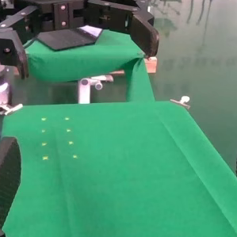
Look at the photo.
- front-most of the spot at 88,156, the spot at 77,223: the spot at 77,223
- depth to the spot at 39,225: 63.1 cm
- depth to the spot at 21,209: 65.8 cm
